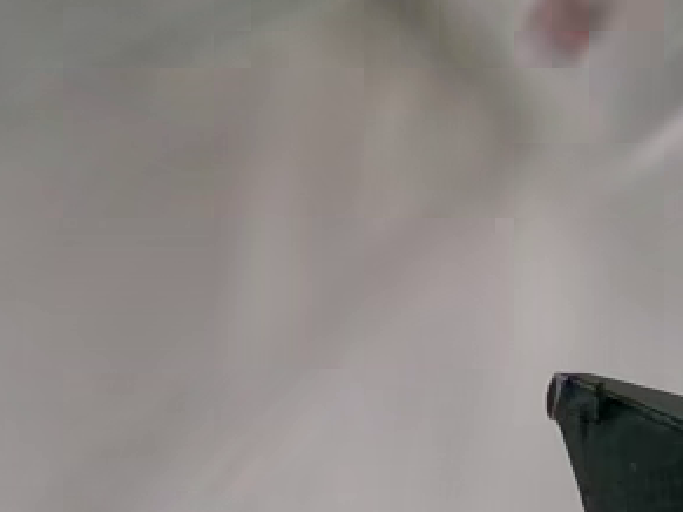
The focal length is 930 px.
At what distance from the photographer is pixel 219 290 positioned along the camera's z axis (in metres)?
0.181

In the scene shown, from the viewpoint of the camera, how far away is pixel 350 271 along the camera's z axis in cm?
18.8

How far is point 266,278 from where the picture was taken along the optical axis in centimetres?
18.4

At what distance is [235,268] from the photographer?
0.184 meters

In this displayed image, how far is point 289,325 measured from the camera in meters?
0.181

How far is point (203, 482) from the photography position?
0.162 metres

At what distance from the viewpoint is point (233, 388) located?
0.172 meters

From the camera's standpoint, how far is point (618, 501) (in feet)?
0.304
